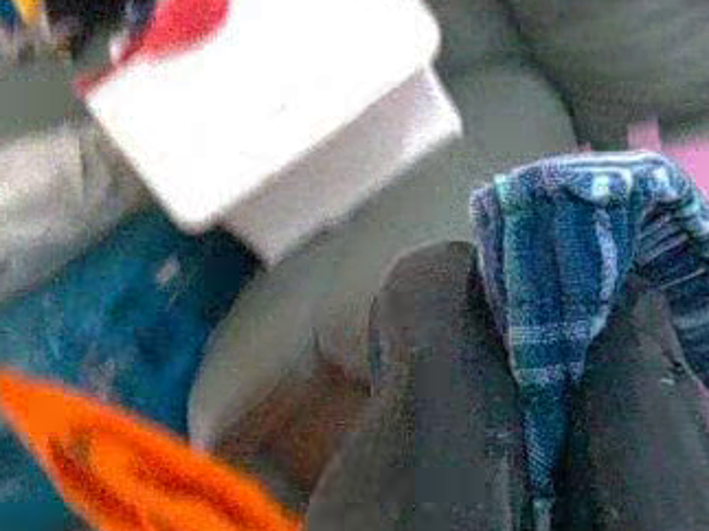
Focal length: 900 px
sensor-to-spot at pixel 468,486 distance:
6.0 cm
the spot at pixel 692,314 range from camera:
9.3 cm
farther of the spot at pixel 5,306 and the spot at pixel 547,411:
the spot at pixel 5,306
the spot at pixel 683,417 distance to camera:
6.3 cm
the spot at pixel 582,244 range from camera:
6.9 cm
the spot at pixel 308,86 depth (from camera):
96.1 cm
